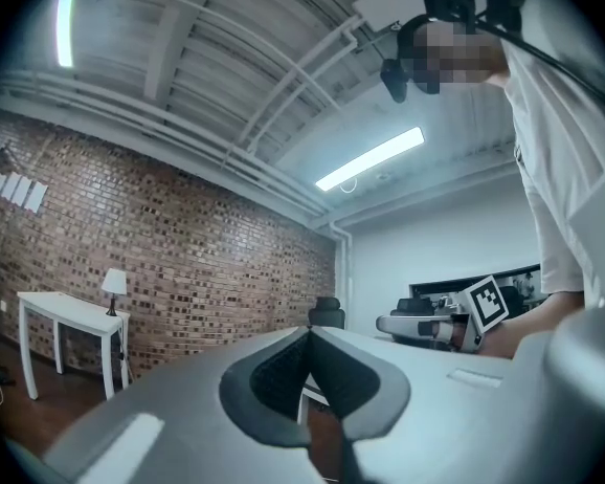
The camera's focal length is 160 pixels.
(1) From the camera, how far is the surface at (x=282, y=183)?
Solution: The depth is 2.068 m.
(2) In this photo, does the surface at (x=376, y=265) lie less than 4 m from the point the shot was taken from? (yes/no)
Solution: Yes
